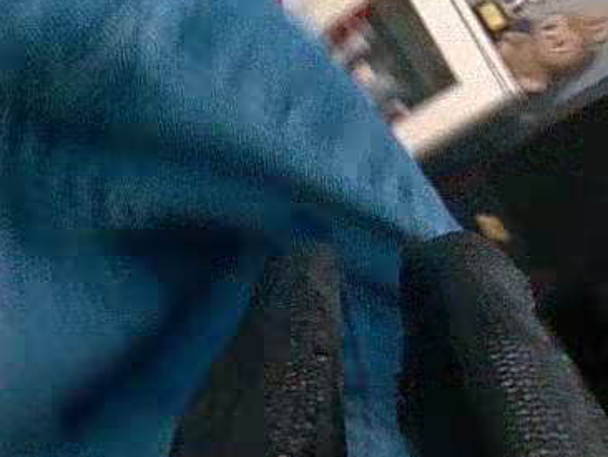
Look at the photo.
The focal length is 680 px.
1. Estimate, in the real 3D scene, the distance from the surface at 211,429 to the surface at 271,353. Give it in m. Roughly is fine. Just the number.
0.01
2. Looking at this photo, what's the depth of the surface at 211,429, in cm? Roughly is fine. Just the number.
6
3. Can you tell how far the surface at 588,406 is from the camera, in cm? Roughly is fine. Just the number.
6
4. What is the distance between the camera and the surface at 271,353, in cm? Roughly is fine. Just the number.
7
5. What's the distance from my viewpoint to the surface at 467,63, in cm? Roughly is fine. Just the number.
114
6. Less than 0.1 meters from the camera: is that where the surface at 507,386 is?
yes
